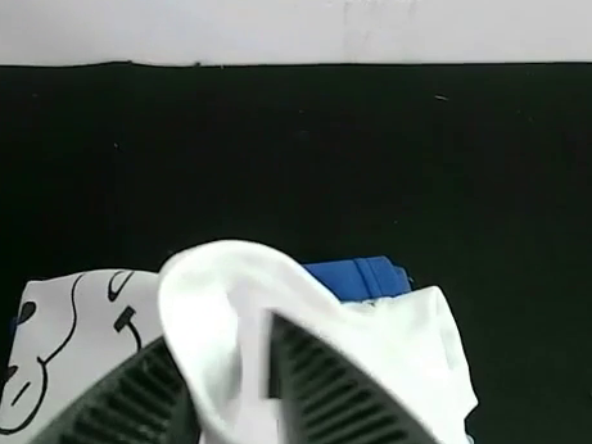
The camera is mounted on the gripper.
What's farther from the viewpoint: the spot at (522, 327) or the spot at (428, 62)?
spot at (428, 62)
What's farther from the viewpoint: the spot at (37, 9) or the spot at (388, 91)?
spot at (388, 91)
What's farther from the viewpoint: the spot at (524, 431) or the spot at (590, 253)?
spot at (590, 253)
Measure the straight-line distance from the spot at (177, 179) to the spot at (524, 431). Use cm. Just the number.
22.5
